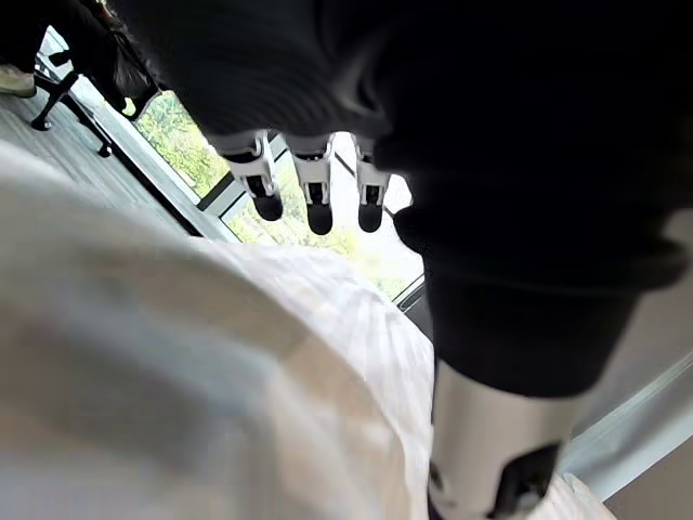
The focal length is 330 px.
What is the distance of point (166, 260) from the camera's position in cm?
14.3

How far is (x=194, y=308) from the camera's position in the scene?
131mm

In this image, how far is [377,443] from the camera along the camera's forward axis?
0.503ft

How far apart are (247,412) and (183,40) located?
3.94 inches

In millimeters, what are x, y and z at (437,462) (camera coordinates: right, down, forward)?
(20, 46, 79)

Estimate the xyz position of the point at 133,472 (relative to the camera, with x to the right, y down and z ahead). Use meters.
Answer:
(-0.049, 0.045, 0.073)

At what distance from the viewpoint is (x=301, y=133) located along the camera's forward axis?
89 millimetres

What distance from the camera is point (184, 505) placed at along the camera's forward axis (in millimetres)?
74

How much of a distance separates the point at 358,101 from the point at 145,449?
3.70 inches

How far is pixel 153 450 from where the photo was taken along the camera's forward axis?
0.079 metres

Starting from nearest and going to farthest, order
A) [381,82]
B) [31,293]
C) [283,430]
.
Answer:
[381,82] < [31,293] < [283,430]

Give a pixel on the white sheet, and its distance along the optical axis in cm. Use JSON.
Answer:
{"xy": [162, 356], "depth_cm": 10.1}

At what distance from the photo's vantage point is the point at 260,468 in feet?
0.299

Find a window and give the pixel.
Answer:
(357, 244)

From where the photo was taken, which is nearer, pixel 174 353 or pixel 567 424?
pixel 567 424

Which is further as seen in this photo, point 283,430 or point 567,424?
point 283,430

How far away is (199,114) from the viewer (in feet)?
0.279

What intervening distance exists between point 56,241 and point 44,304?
1.26 inches

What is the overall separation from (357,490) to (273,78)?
12.8 centimetres
